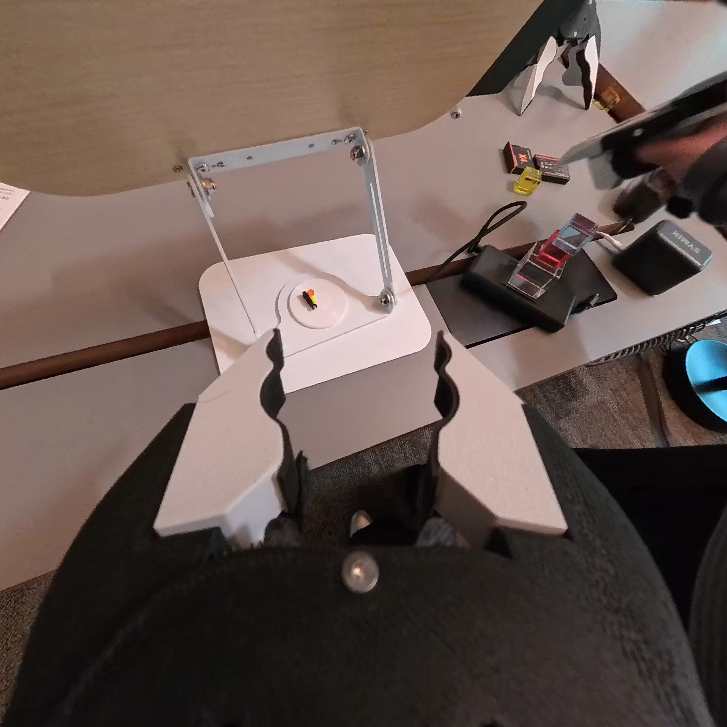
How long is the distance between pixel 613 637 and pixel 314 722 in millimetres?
45

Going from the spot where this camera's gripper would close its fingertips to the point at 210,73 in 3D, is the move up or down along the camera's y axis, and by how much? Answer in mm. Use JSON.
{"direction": "up", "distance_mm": 136}

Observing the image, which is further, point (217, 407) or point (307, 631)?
point (217, 407)

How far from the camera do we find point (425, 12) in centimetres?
17.3

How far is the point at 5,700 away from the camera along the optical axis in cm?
66.6

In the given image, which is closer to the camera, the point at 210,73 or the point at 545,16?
the point at 210,73

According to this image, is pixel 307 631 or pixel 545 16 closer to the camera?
pixel 307 631

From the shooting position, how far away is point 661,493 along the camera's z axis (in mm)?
237

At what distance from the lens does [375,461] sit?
3.176 ft

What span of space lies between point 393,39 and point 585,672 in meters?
0.275

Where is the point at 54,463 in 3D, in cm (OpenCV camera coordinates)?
(-25.4, 8.2, 25.1)

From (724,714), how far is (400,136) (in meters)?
0.615

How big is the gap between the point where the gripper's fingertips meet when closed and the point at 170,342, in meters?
0.248

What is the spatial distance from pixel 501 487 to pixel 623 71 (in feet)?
3.039

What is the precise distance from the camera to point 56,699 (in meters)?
0.041

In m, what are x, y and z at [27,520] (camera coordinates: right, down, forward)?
(-0.258, 0.121, 0.234)

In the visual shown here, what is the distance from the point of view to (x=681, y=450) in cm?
26.8

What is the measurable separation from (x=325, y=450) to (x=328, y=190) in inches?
13.26

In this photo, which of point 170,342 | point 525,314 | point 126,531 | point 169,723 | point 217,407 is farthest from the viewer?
point 525,314

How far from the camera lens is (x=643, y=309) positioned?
0.410 metres

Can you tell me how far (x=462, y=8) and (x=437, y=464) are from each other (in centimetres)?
25.9

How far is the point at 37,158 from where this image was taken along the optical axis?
167 millimetres

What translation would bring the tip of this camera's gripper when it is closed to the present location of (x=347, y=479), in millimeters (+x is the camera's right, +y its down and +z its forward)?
(-51, 372, 783)

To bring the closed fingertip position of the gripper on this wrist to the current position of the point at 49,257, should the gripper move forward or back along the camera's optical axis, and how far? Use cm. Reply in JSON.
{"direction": "forward", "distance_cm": 16.3}

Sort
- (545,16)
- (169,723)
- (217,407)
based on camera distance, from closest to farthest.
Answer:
(169,723) < (217,407) < (545,16)

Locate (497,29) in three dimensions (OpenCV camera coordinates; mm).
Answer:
(91, -226, 206)

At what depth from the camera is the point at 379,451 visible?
0.982m
